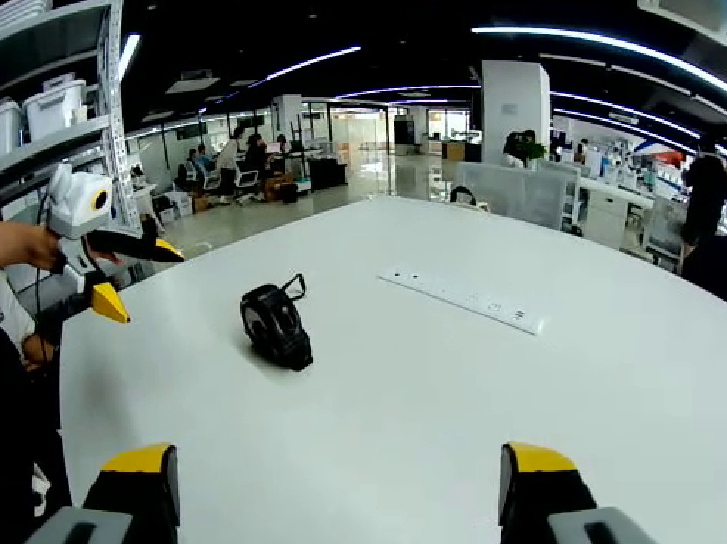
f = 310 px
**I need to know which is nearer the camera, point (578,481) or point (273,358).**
Point (578,481).

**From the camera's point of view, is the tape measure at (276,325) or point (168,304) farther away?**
Point (168,304).

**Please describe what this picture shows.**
The picture shows a small black object with a strap loop on a large white surface, with gripper fingers at the bottom edge, another gripper held at the left, and people working in an open office beyond.

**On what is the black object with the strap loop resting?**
The black object is resting on the white table.

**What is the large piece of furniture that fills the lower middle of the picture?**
A white table

